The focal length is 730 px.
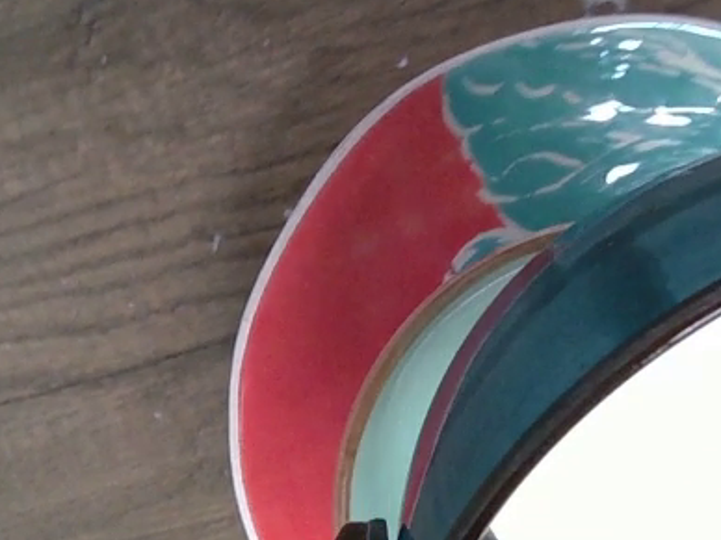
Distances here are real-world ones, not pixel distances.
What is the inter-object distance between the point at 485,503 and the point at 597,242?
0.115ft

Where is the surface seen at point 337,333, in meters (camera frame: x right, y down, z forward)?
(-0.006, 0.017, 0.197)

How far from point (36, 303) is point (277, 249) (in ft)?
0.339

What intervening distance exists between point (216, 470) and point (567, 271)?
0.196m

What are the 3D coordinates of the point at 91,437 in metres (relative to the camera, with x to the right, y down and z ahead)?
(-0.091, 0.057, 0.252)

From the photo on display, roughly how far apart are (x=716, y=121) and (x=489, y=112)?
0.063 metres

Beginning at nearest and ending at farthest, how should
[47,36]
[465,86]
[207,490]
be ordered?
[465,86], [47,36], [207,490]

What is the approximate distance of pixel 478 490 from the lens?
7.2cm

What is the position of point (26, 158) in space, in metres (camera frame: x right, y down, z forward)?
(-0.104, -0.035, 0.237)

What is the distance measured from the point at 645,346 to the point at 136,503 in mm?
229

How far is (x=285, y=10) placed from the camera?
0.228 metres

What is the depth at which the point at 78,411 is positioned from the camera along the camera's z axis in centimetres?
25.0

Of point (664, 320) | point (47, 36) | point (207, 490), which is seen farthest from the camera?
point (207, 490)

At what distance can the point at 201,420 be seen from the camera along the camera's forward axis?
0.822 feet

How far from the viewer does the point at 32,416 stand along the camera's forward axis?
0.251 meters

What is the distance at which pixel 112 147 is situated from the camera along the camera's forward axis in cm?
23.6

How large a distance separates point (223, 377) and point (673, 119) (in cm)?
16.2

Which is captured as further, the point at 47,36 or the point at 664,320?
the point at 47,36

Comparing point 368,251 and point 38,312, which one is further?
point 38,312

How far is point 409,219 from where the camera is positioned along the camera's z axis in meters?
0.197

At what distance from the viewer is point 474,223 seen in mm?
201

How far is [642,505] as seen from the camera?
0.358 ft

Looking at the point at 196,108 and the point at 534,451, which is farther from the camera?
the point at 196,108
